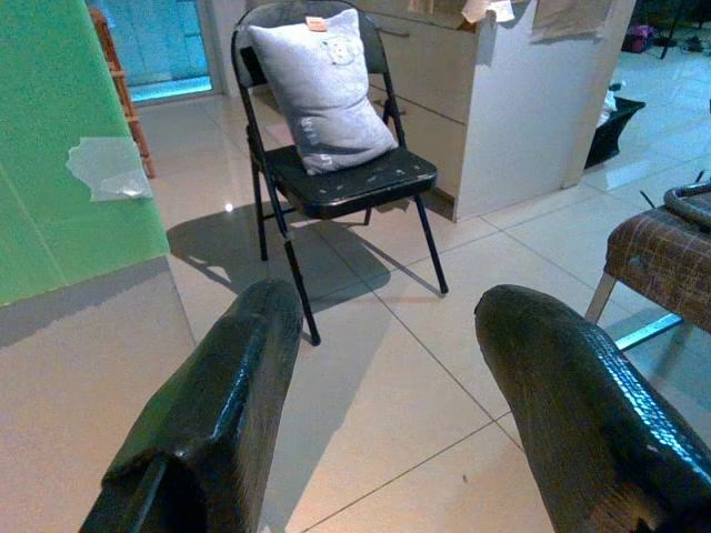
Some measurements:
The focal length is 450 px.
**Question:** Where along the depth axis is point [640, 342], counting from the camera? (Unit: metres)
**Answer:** 1.108 metres

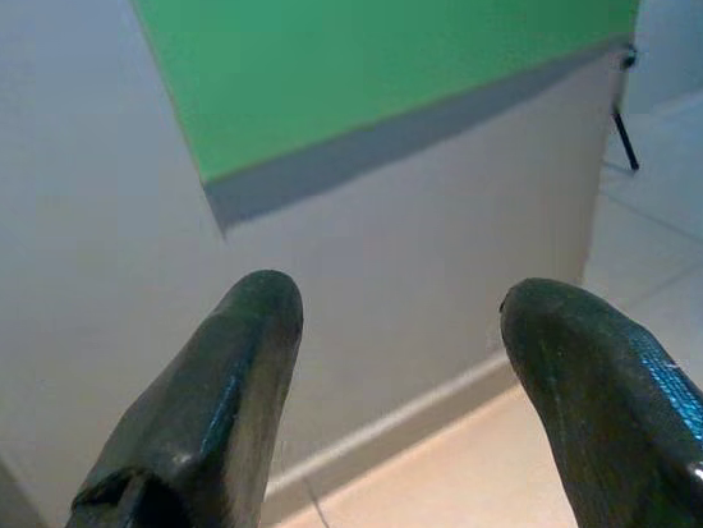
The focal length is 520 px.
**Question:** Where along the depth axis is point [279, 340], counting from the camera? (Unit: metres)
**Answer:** 0.086 metres

